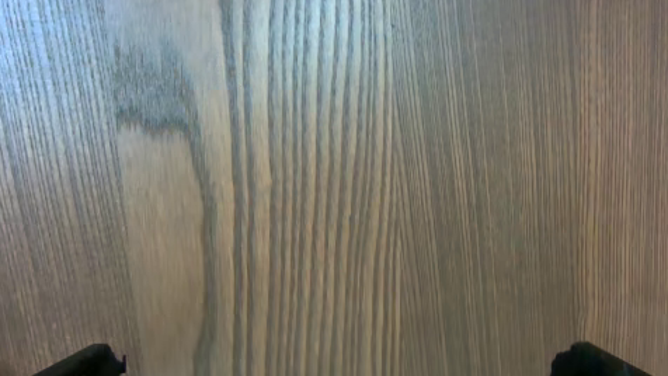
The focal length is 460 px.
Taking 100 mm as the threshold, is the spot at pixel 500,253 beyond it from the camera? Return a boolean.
True
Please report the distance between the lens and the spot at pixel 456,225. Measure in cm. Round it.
28 cm.
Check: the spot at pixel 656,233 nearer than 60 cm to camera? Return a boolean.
True
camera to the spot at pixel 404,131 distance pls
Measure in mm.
268 mm.
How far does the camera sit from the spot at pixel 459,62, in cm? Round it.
27 cm.
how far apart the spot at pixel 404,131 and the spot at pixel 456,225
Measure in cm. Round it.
7 cm.
